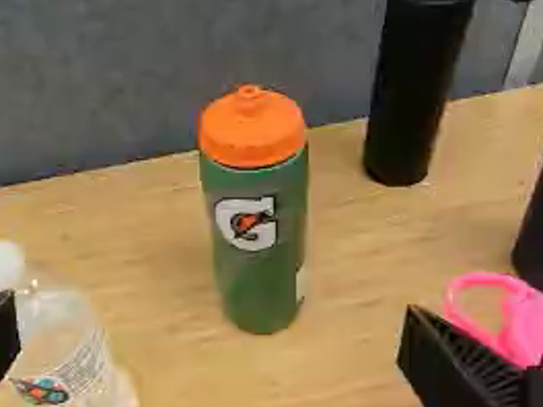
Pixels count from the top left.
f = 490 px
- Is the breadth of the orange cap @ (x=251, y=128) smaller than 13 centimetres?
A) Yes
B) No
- A) Yes
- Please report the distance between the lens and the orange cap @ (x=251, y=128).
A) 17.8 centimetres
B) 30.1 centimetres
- B) 30.1 centimetres
